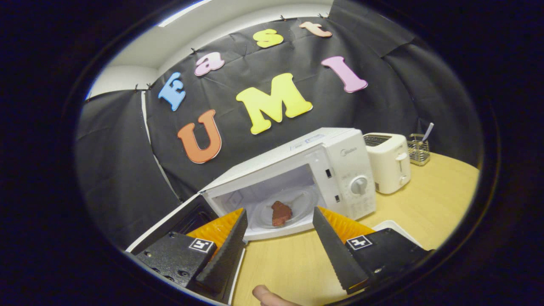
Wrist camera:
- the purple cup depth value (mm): not in view
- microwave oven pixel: (x=340, y=170)
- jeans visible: 0
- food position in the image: (x=281, y=213)
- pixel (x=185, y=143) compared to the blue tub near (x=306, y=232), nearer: not found
